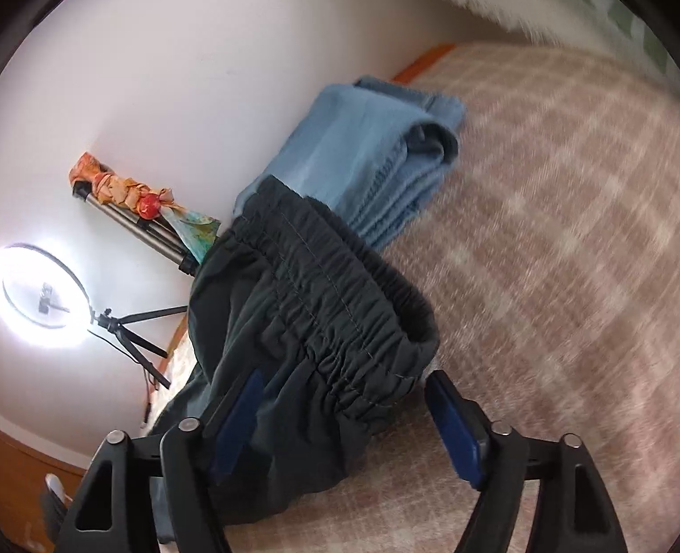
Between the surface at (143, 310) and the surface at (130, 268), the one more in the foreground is the surface at (130, 268).
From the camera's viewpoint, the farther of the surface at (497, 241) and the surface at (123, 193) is the surface at (123, 193).
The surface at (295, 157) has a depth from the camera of 11 inches.
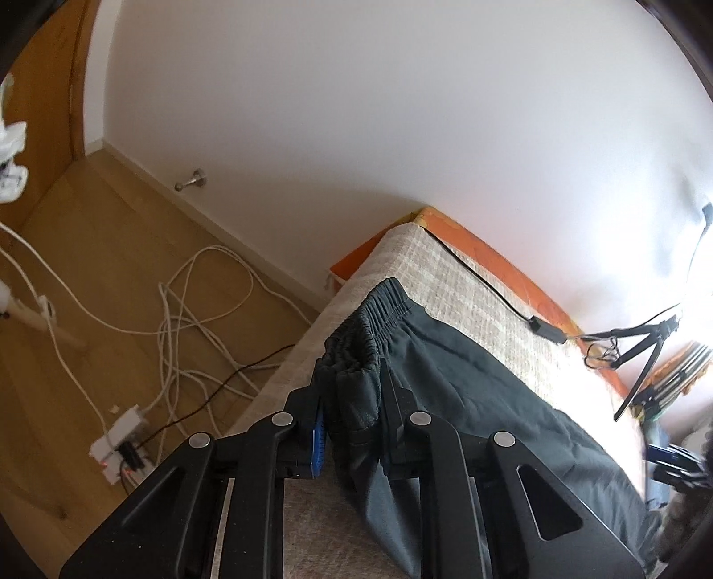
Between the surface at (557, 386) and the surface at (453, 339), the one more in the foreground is the surface at (453, 339).
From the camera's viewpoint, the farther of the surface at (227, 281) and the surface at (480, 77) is the surface at (227, 281).
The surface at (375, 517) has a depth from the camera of 4 inches.
